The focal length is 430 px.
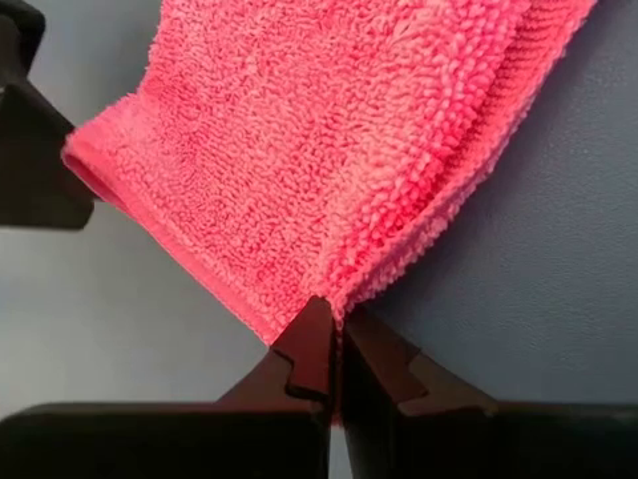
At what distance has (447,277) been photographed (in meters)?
0.101

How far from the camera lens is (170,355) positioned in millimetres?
172

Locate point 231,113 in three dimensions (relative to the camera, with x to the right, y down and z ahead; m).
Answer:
(-0.028, -0.040, 0.138)

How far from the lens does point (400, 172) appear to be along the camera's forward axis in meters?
0.099

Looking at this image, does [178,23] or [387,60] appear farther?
[178,23]

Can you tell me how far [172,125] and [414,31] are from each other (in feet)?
0.298

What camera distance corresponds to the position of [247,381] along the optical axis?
0.210 feet

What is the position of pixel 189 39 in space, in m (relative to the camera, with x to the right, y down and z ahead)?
(-0.045, -0.069, 0.146)

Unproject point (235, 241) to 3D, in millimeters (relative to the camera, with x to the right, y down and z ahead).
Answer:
(-26, 1, 133)

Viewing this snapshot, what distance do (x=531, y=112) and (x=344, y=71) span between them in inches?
1.84

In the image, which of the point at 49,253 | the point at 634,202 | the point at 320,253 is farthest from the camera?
the point at 49,253

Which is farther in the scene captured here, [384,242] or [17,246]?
[17,246]

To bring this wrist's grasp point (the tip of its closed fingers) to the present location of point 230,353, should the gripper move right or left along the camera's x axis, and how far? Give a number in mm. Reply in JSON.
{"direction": "left", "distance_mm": 34}

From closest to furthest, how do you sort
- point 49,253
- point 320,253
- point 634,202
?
1. point 634,202
2. point 320,253
3. point 49,253

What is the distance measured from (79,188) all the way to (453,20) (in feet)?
0.446

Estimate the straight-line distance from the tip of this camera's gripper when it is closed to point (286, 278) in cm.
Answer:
1.8

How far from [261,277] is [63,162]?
0.091 m

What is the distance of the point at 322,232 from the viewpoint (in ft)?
0.377

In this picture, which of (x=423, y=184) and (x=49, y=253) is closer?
(x=423, y=184)

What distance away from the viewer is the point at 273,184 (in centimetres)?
12.6

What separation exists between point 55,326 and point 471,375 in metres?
0.236

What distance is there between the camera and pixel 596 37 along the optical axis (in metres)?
0.087

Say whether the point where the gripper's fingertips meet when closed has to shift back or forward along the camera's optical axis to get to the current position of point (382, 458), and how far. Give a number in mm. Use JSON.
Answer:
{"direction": "back", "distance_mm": 43}

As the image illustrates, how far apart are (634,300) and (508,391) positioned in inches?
1.13

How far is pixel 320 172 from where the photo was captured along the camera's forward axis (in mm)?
117

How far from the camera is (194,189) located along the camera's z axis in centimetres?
14.4

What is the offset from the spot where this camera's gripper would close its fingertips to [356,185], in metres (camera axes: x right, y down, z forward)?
(0.007, -0.032, -0.003)
